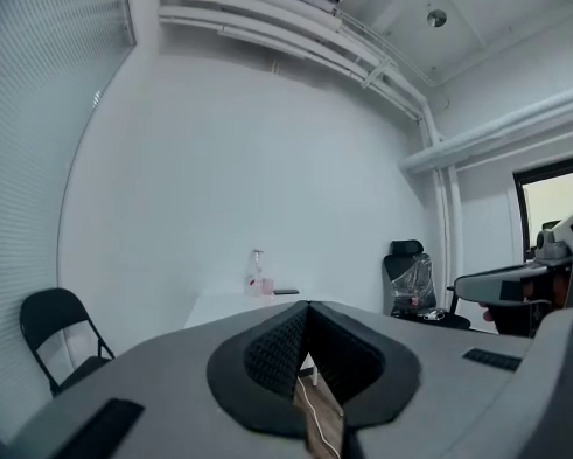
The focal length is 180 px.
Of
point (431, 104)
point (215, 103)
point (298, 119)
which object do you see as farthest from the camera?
point (431, 104)

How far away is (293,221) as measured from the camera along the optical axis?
1.31 meters

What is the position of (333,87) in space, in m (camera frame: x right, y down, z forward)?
(0.498, -1.626, 1.603)

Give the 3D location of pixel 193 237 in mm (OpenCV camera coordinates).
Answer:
(-589, 56, 1065)

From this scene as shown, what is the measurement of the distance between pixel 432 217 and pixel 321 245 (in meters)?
1.76

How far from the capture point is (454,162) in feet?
4.57

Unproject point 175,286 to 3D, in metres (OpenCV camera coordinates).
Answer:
(-0.689, 0.358, 1.003)

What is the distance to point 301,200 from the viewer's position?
4.416ft

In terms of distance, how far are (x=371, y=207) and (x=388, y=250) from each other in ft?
1.62

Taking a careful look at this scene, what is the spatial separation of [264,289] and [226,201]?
0.63m

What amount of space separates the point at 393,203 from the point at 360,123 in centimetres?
100.6

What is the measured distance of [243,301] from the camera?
98.9 cm

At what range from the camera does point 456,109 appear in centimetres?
126.3

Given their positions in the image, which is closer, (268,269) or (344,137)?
(268,269)

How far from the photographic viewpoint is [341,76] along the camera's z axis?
65.92 inches

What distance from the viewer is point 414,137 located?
6.434 ft

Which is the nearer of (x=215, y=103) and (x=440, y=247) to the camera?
(x=215, y=103)

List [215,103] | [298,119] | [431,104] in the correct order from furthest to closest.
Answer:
[431,104]
[298,119]
[215,103]

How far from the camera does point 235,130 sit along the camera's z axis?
47.38 inches

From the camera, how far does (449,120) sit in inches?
54.49

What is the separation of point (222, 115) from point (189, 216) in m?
0.81

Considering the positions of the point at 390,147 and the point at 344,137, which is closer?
the point at 344,137

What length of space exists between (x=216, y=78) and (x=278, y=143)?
2.650 ft
